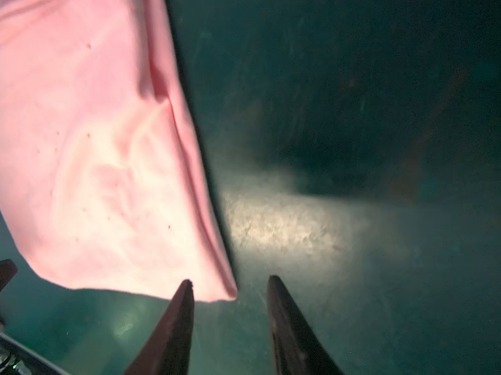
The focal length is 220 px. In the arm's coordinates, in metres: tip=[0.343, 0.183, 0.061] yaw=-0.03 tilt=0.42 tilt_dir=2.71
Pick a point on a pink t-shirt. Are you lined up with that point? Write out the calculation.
Pink t-shirt: at (88, 148)
Where the gripper would land: (252, 231)
Error right in the image ~ -0.104 m
Error up in the image ~ 0.047 m
Image right, in the arm's axes = (cos(yaw), sin(yaw)) = (cos(-0.03), sin(-0.03)) = (1.000, -0.030)
Image up, in the arm's axes = (-sin(yaw), cos(yaw)) = (0.030, 1.000)
Move = error right * image right + error up * image up = -0.104 * (1.000, -0.030) + 0.047 * (0.030, 1.000) = (-0.103, 0.050) m
New position = tip + move = (0.343, 0.183) + (-0.103, 0.050) = (0.240, 0.233) m
Distance to move = sqrt((-0.103)**2 + 0.050**2) = 0.114 m
Lined up (within 0.02 m)? 0.114 >= 0.02, so no
